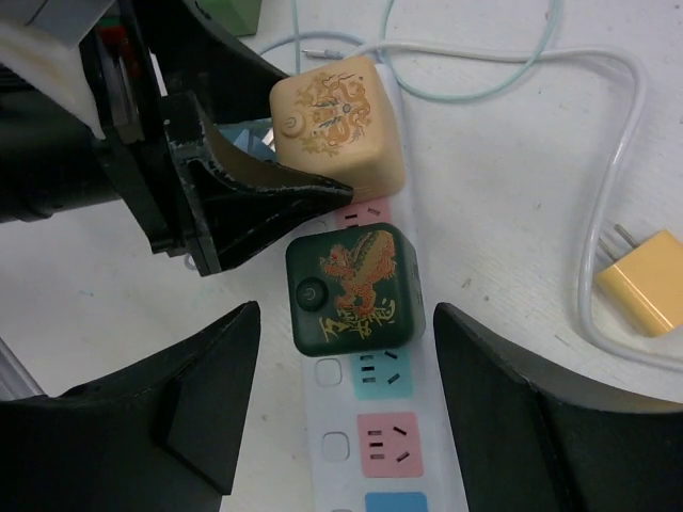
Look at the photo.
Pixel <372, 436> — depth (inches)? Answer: From the lens, pixel <372, 436> is about 9.1 inches away.
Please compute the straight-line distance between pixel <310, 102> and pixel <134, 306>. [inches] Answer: The segment joining pixel <310, 102> and pixel <134, 306> has a length of 8.7 inches.
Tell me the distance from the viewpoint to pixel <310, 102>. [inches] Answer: Pixel <310, 102> sits 8.0 inches from the camera.
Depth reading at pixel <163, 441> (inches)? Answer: The range from the camera to pixel <163, 441> is 2.9 inches.
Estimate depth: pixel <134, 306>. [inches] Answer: Pixel <134, 306> appears at a camera distance of 12.7 inches.
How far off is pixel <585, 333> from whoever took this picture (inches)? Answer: The distance from the camera to pixel <585, 333> is 9.4 inches.
